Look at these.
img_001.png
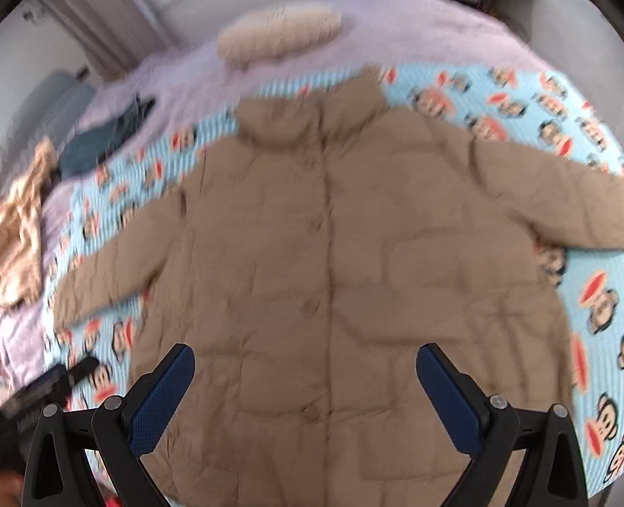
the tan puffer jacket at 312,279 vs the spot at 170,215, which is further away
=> the spot at 170,215
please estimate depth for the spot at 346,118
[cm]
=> about 34.3cm
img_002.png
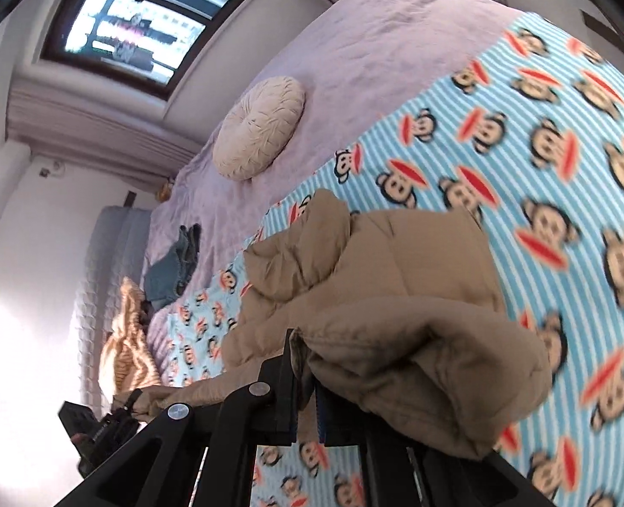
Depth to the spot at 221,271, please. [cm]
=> about 70.5cm
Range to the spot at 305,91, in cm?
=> about 66.4cm
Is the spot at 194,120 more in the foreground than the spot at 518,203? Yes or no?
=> no
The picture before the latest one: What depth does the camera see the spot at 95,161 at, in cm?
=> about 62.7cm
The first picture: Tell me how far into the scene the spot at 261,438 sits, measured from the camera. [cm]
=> about 20.9cm
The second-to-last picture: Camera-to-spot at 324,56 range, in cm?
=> about 51.1cm
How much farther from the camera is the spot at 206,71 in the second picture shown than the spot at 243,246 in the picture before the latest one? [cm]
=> 101.3cm
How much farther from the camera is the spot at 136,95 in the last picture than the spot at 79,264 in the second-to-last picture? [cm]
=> 88.5cm
